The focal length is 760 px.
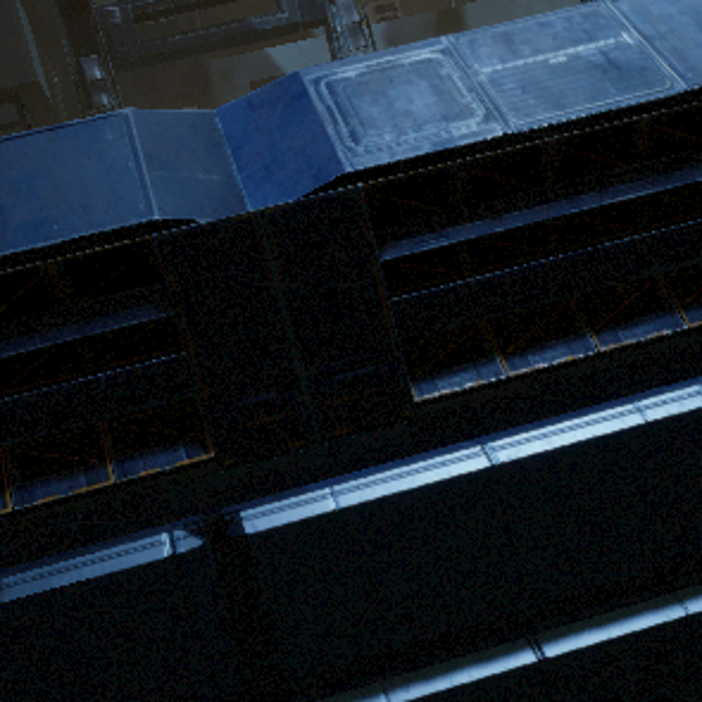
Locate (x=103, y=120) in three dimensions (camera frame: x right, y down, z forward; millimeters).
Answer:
(-1348, -1201, 4314)

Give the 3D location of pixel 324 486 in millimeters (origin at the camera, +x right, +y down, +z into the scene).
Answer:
(-128, 644, 3476)

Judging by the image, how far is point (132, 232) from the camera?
3.79 meters

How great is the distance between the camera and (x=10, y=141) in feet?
13.8

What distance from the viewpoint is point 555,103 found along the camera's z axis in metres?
4.28

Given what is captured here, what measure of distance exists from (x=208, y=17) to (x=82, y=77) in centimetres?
509

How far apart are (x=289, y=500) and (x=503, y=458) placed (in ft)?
3.25

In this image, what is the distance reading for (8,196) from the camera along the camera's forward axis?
394 cm

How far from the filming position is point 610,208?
4.38m

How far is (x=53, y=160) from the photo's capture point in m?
4.11

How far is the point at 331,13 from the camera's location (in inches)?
577

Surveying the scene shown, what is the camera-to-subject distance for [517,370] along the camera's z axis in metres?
3.96

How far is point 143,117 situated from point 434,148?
1597 mm

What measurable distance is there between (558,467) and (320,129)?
2.13 metres

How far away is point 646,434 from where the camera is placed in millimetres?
3576

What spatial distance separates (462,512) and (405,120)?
208 centimetres

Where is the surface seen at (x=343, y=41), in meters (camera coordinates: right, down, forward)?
(-0.19, -5.22, 14.47)
